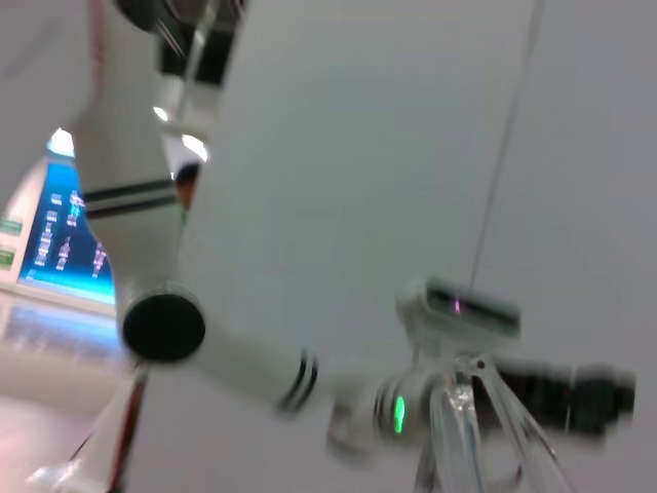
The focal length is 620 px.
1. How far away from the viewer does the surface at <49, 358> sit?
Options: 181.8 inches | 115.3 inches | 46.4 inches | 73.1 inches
115.3 inches
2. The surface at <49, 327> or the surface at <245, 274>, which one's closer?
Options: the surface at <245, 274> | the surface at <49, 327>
the surface at <245, 274>
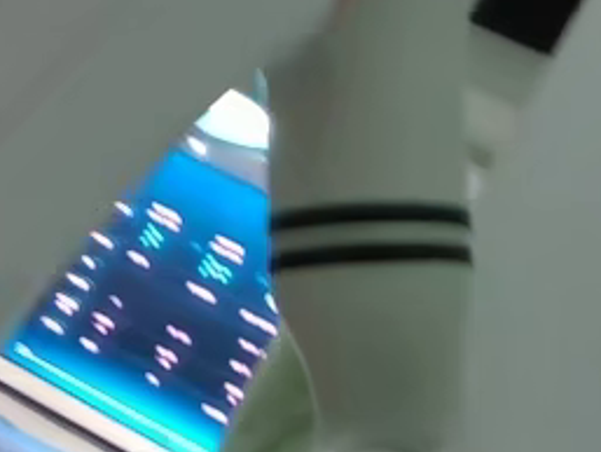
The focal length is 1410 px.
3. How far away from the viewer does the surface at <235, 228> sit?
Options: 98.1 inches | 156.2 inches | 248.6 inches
156.2 inches
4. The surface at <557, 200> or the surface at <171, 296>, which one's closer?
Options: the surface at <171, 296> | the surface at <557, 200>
the surface at <557, 200>
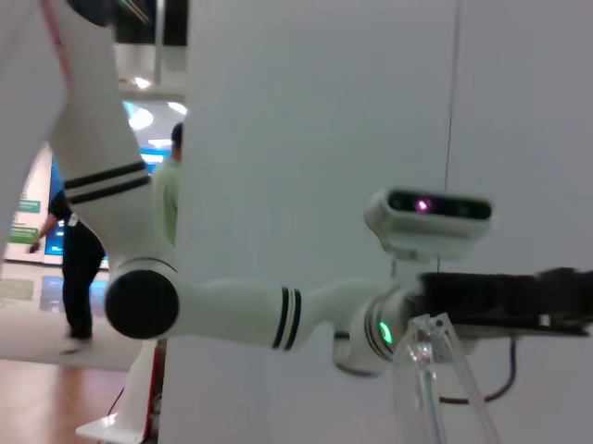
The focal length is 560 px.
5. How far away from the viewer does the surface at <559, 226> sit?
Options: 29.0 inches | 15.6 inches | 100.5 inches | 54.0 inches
29.0 inches
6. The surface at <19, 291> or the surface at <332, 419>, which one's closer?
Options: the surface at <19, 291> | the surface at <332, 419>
the surface at <332, 419>
